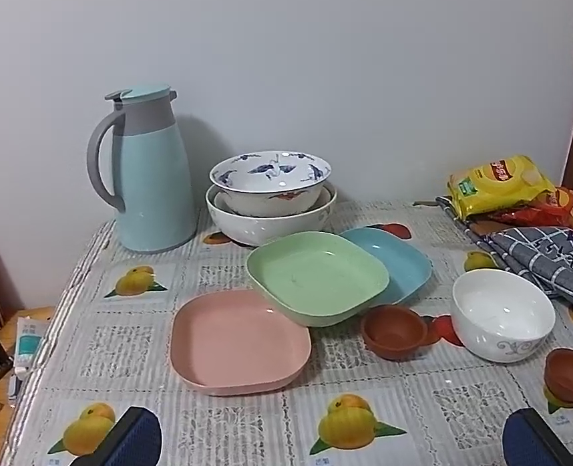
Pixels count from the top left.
what's the real distance the green plate at [316, 275] to the pink plate at [240, 341]
I get 12.0 cm.
does the light-blue thermos jug at [149, 171] sit further than 80 cm away from the lens
Yes or no?
No
Which of pixel [124, 378] and the larger white bowl at [266, 224] is the camera farther from?
That would be the larger white bowl at [266, 224].
Please tell me the depth of the green plate at [316, 275] as seen from the camera.
Somewhere near 47.6 cm.
Along the viewing direction, how far away is the pink plate at [240, 341]?
Estimated at 42.3 cm.
